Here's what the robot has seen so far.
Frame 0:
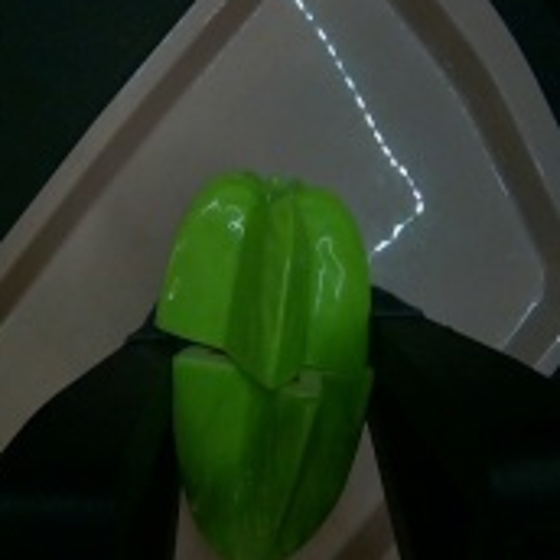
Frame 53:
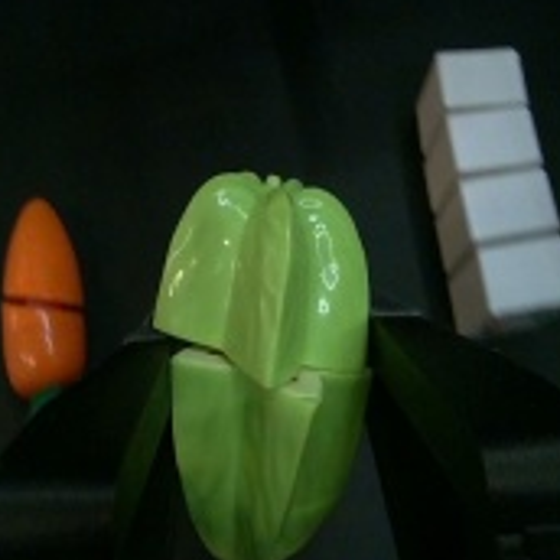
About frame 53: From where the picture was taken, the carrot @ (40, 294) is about 21 centimeters away.
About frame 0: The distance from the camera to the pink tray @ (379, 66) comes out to 17 centimeters.
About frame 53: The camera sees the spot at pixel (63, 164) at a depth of 25 centimeters.
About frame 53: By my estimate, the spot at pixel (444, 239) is 24 centimeters from the camera.
